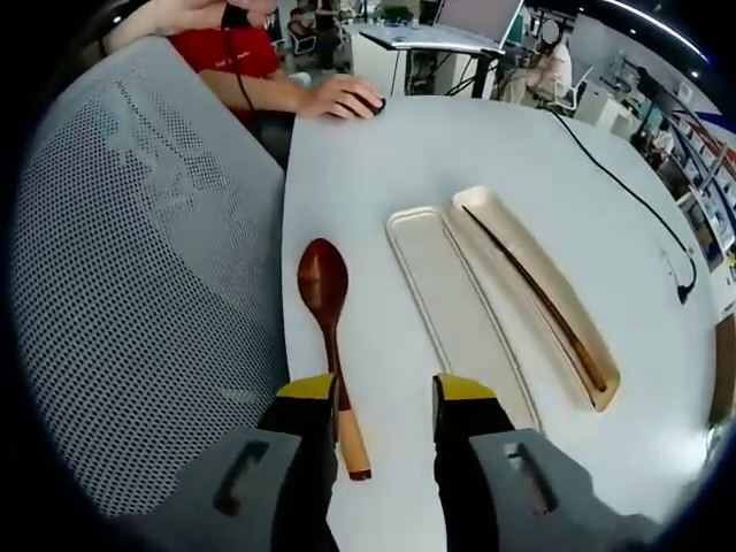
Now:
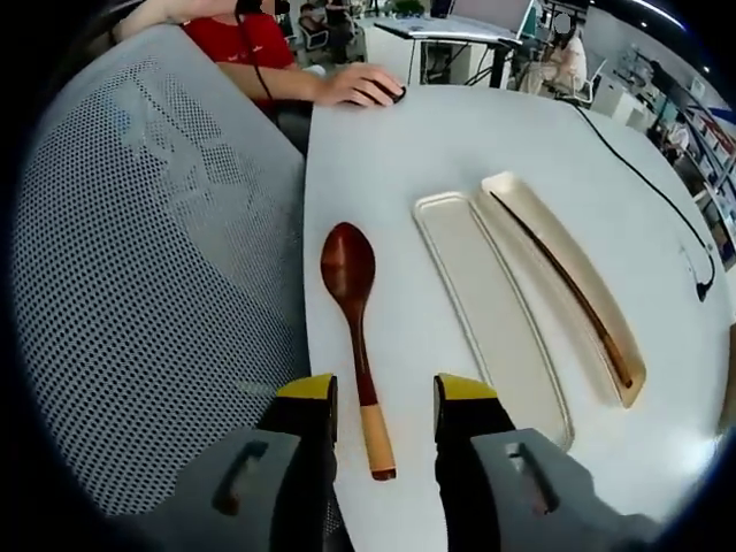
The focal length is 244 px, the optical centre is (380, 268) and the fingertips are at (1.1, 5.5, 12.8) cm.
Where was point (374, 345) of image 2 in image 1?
[347, 355]
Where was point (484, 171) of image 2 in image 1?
[459, 184]
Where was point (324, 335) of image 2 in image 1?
[301, 345]
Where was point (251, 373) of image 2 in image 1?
[234, 380]
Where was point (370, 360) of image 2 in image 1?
[344, 369]
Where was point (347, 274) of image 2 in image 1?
[322, 288]
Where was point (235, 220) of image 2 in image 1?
[217, 227]
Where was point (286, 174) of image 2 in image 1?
[266, 185]
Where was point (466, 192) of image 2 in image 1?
[438, 206]
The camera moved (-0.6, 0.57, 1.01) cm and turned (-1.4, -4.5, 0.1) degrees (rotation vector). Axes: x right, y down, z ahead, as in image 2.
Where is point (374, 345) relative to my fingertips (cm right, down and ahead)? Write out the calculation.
Same point in image 1: (347, 355)
Lens distortion: small
Without the rotation = (347, 355) rotated by (1.4, 4.5, -0.1) degrees = (367, 348)
Disparity in x = 367 − 374 = -7 px, too small to triangulate
Depth ≈ 15.8 cm
Right of the camera = (x − centre x) × depth / focal length = (374 − 380) × 15.8 / 244 = -0.4 cm
Down from the camera = (y − centre y) × depth / focal length = (345 − 268) × 15.8 / 244 = 5.0 cm
From the fingertips = (right, down, depth) − fingertips = (-0.4, 5.0, 15.8) − (1.1, 5.5, 12.8) = (-1.5, -0.5, 3.0) cm
Between the fingers? no
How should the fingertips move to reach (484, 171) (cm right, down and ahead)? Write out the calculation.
Same point in image 1: (459, 184)
Lens distortion: too large to triangulate
Depth ≈ 23.0 cm
Right of the camera ≈ 11.1 cm
Down from the camera ≈ -10.4 cm
From the fingertips = (right, down, depth) − fingertips = (11.1, -10.4, 23.0) − (1.1, 5.5, 12.8) = (10.0, -15.9, 10.2) cm
Between the fingers? no
